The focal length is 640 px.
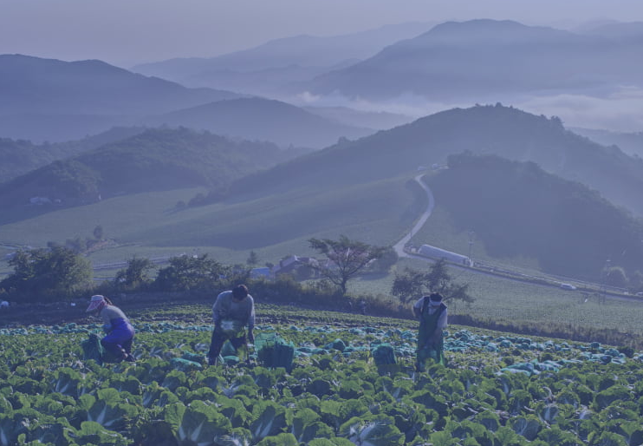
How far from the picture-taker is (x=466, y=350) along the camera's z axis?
19.0 metres

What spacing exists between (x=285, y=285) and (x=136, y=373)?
2840 cm

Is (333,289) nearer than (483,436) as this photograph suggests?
No

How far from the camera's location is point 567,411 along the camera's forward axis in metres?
10.1

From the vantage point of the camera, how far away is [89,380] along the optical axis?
10511 millimetres

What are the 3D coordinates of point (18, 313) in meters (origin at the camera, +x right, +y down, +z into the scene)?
(-15.94, 4.77, 33.94)

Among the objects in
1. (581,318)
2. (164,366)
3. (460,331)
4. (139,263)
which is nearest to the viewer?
(164,366)

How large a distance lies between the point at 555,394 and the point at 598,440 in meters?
2.60

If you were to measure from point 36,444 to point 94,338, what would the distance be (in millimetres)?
5730

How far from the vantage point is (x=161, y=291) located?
3813 cm

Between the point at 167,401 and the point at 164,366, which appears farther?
the point at 164,366

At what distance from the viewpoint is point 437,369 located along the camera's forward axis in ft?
40.6

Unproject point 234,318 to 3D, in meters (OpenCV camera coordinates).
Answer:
(-1.77, 1.95, 13.10)

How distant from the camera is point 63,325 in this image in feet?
99.1

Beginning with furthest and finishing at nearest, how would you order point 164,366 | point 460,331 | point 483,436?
point 460,331, point 164,366, point 483,436

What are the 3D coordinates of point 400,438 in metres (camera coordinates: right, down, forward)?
(1.03, 2.79, 8.36)

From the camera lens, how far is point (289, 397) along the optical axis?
9824mm

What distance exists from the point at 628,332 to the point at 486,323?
776 cm

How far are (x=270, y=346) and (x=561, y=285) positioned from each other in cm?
7020

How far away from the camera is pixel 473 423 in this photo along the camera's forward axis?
859 cm

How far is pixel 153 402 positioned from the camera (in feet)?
31.8

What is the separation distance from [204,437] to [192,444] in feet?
0.58

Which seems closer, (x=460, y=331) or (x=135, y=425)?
(x=135, y=425)
